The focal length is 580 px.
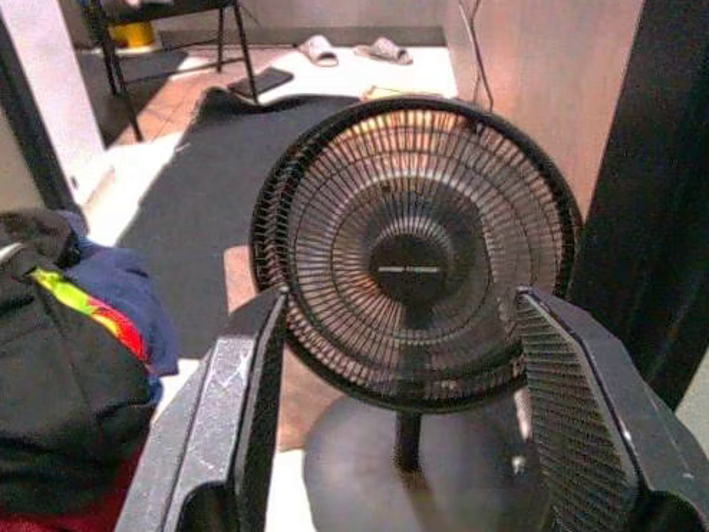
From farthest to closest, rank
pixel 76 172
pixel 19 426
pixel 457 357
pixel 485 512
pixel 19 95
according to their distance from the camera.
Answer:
pixel 76 172, pixel 19 95, pixel 485 512, pixel 457 357, pixel 19 426

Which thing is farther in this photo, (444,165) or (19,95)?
(19,95)

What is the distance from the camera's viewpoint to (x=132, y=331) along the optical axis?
452mm

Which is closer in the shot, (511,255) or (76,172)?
(511,255)

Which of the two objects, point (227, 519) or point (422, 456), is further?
point (422, 456)

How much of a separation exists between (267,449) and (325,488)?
87.3 centimetres

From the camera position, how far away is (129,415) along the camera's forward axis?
14.73 inches

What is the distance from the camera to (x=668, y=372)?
1.162 ft

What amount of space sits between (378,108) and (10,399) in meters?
0.368

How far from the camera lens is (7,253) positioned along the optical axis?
45.4 cm

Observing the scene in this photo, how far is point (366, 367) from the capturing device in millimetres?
639

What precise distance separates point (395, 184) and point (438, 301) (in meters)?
0.125

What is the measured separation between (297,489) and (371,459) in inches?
4.78

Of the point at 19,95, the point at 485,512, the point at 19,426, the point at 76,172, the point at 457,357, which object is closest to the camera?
the point at 19,426

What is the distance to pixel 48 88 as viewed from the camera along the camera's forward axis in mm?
1195

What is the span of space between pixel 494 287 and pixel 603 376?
49.9 centimetres

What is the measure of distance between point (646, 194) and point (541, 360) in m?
0.289

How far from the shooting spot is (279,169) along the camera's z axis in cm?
57.0

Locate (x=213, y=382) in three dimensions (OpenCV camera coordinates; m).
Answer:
(-0.019, 0.016, 0.080)

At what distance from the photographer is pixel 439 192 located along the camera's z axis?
1.817 ft

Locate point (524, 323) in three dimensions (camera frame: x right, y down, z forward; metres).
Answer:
(0.032, 0.011, 0.111)

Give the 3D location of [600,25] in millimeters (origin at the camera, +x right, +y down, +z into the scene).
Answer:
(256, -250, 593)

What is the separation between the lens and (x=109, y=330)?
425mm
